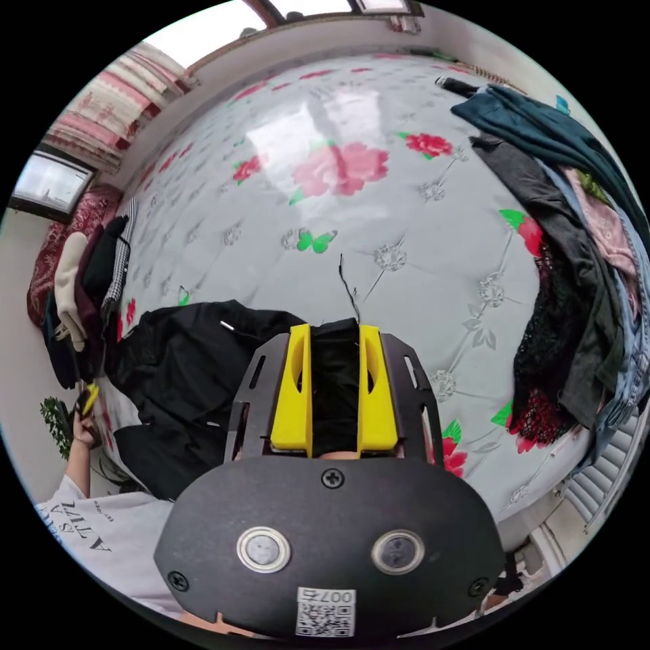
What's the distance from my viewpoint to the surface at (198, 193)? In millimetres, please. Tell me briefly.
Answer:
The range from the camera to the surface at (198, 193) is 271 mm.
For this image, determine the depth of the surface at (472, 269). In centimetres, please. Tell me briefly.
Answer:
From the lens, the surface at (472, 269) is about 14.6 cm away.
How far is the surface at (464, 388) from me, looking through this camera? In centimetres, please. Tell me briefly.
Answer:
The z-distance from the camera to the surface at (464, 388) is 14.0 cm.
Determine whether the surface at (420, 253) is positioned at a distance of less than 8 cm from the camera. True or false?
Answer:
False.
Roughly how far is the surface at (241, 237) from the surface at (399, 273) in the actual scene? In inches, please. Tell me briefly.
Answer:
The surface at (241, 237) and the surface at (399, 273) are 7.9 in apart.
